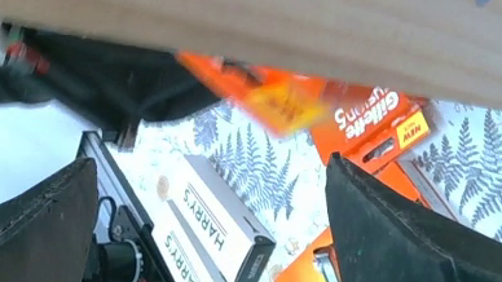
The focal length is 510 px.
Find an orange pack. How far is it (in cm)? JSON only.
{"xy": [369, 132], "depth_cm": 40.7}
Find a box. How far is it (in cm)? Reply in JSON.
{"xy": [225, 227], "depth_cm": 53.2}
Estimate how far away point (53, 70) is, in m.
0.219
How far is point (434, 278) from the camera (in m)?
0.075
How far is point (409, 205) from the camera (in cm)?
10.3
